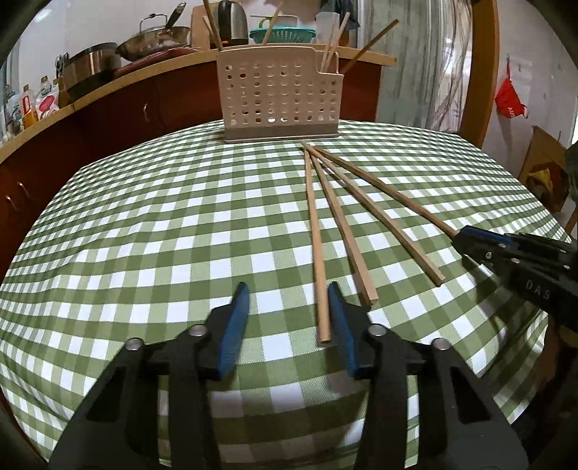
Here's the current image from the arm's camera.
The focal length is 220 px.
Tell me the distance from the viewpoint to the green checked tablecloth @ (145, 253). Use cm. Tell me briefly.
Somewhere near 15.0 centimeters.

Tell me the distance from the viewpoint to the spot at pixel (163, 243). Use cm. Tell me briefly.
Somewhere near 15.9 centimeters.

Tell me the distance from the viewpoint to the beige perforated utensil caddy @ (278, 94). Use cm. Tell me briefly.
Somewhere near 26.8 centimeters.

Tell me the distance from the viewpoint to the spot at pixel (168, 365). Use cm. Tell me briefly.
Somewhere near 6.3 centimeters.

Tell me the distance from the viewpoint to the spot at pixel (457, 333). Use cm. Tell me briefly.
Somewhere near 10.0 centimeters.

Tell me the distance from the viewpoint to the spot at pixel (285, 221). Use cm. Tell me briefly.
Somewhere near 17.7 centimeters.

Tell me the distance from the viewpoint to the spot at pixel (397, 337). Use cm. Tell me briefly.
Looks like 7.2 centimeters.

